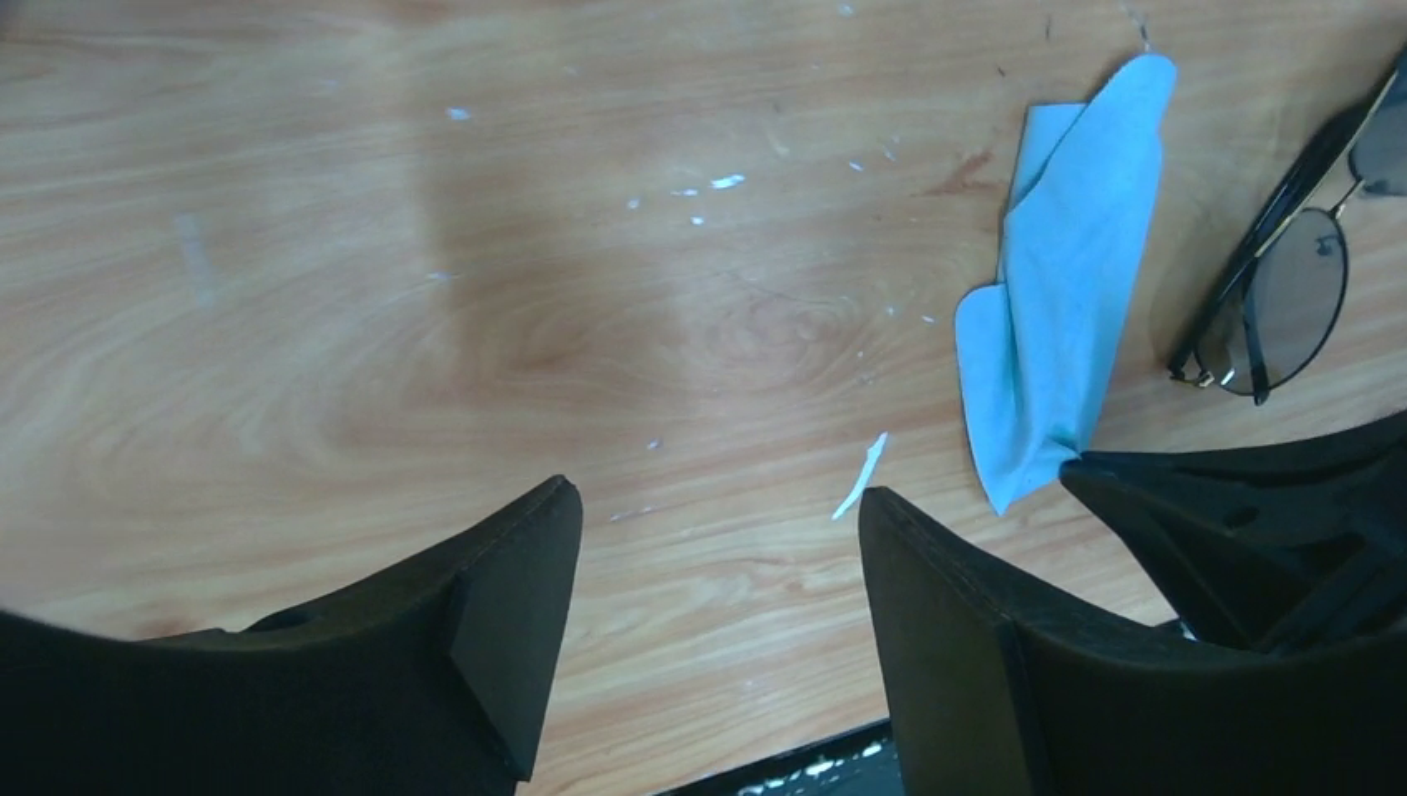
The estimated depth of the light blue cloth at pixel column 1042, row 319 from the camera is 0.233 m.
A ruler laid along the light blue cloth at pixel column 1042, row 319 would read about 0.137 m.
